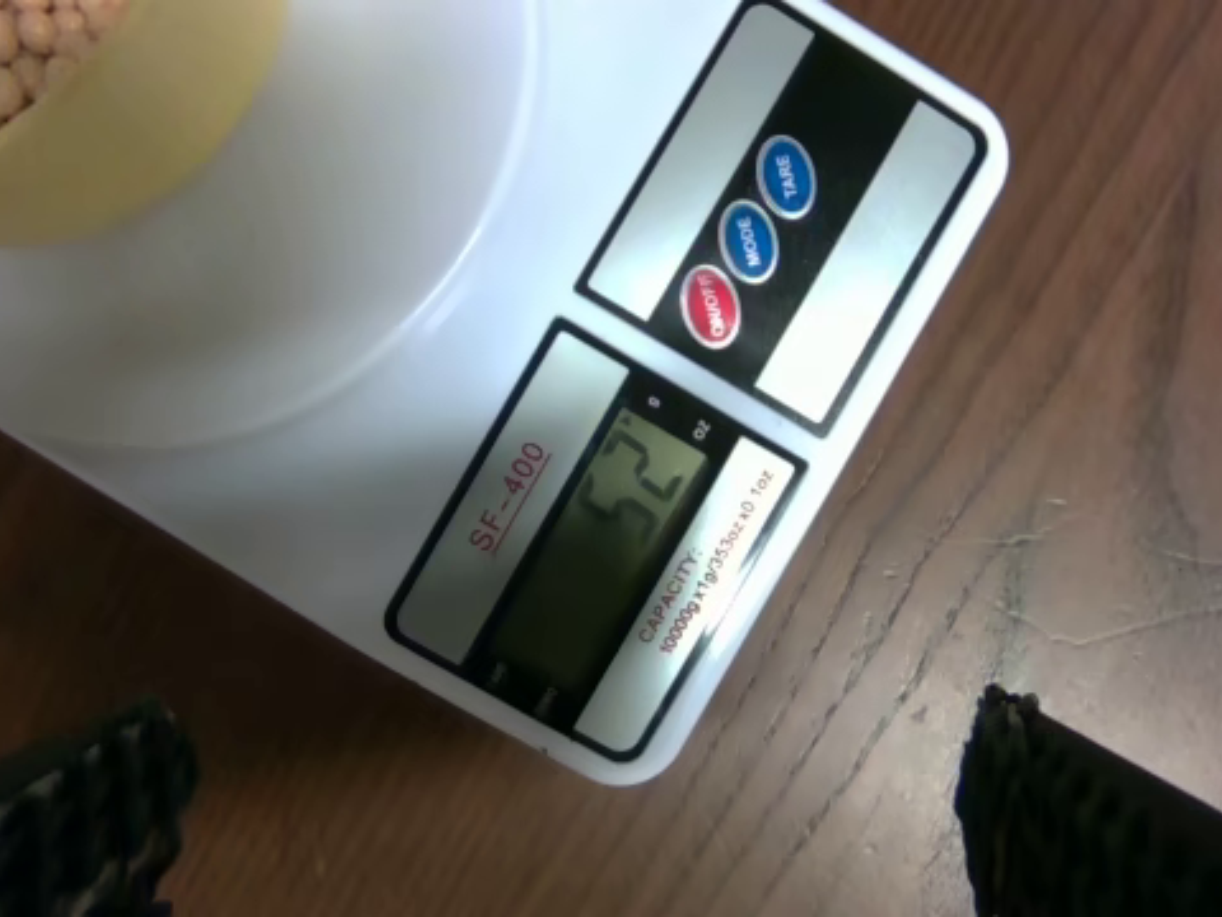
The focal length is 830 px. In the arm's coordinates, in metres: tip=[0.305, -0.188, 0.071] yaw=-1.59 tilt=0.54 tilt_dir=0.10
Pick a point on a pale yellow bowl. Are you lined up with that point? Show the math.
Pale yellow bowl: pixel (100, 151)
Spot straight below the gripper: (599, 664)
Error right in the picture ≈ -0.070 m
Error up in the picture ≈ 0.078 m
Picture right, in the arm's axes = (cos(yaw), sin(yaw)) = (cos(-1.59), sin(-1.59)) = (-0.019, -1.000)
Picture up, in the arm's axes = (-sin(yaw), cos(yaw)) = (1.000, -0.019)
Move = error right × picture right + error up × picture up = -0.070 × (-0.019, -1.000) + 0.078 × (1.000, -0.019) = (0.079, 0.069) m
Goal = tip + move = (0.305, -0.188) + (0.079, 0.069) = (0.384, -0.119) m
Length of the move = √(0.079² + 0.069²) = 0.105 m
Lined up (within 0.02 m)? 0.105 ≥ 0.02, so no
